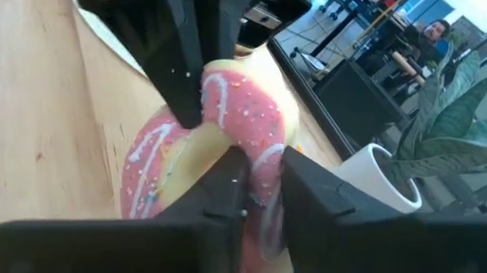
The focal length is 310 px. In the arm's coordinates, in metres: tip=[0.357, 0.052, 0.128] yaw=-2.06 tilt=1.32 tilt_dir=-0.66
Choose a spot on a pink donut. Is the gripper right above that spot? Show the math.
Pink donut: pixel (241, 108)
Spot straight below the gripper: (264, 157)
Gap right in the picture ≈ -0.016 m
Gap up in the picture ≈ 0.006 m
Picture right, in the arm's axes = (cos(yaw), sin(yaw)) = (cos(-2.06), sin(-2.06)) = (-0.470, -0.883)
Picture up, in the arm's axes = (-sin(yaw), cos(yaw)) = (0.883, -0.470)
Move = gap right × picture right + gap up × picture up = -0.016 × (-0.470, -0.883) + 0.006 × (0.883, -0.470) = (0.013, 0.011) m
New position = tip + move = (0.357, 0.052) + (0.013, 0.011) = (0.370, 0.063) m
Length of the move = √(0.013² + 0.011²) = 0.017 m
Lined up (within 0.02 m)? 0.017 < 0.02, so yes
